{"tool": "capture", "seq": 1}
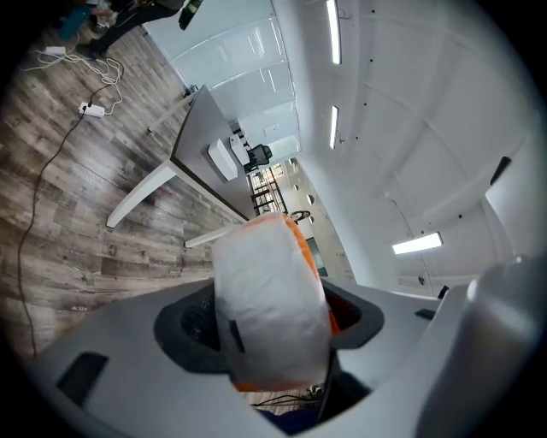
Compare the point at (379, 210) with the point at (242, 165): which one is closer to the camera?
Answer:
point at (242, 165)
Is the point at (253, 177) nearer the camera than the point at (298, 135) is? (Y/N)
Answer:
N
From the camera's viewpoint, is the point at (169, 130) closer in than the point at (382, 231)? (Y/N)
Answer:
Y
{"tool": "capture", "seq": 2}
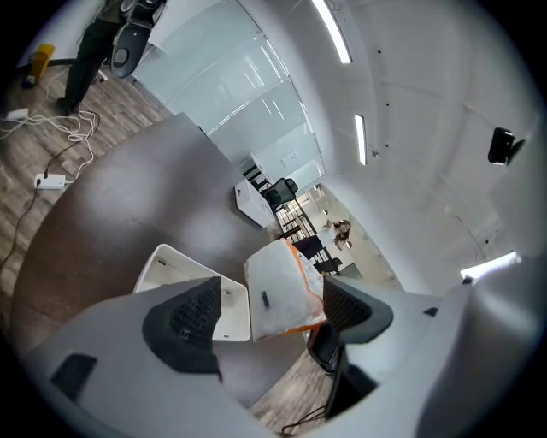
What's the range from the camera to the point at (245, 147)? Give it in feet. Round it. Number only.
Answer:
9
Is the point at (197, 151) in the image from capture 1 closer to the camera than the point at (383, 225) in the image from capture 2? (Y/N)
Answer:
Y
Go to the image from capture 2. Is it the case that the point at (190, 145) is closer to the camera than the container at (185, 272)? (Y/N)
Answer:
N
